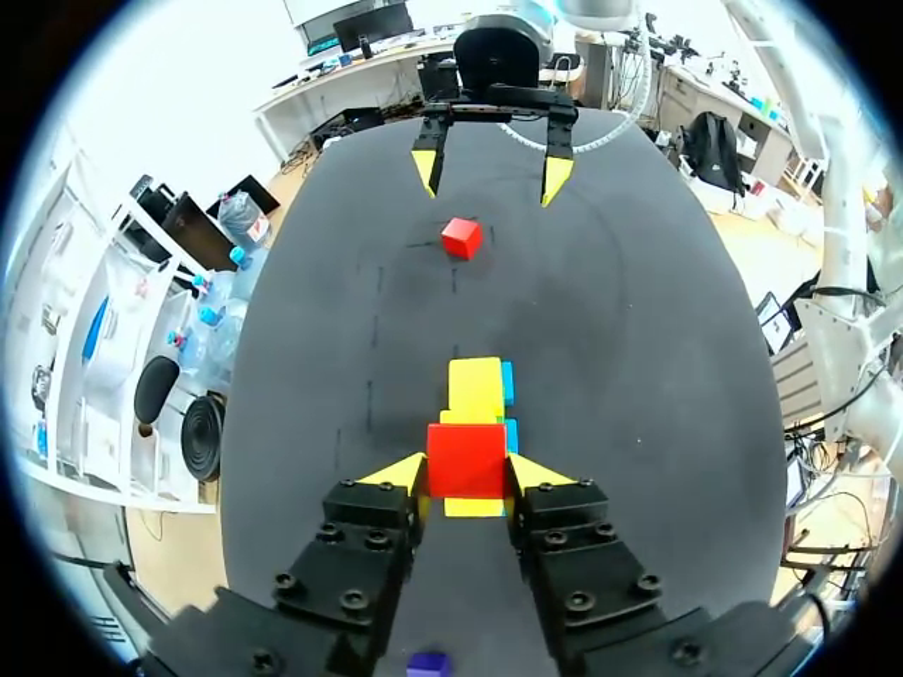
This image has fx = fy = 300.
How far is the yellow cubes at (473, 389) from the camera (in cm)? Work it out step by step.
Physical size ≈ 3.1 cm
Opposite edges: (449, 389), (502, 389)
Apparent size = 502 - 449 = 53 px
Distance = focal length · physical size / apparent size = 300 · 3.1 / 53 = 17.5 cm
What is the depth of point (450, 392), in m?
0.169
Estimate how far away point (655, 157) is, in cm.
36.9
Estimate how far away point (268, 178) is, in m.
1.942
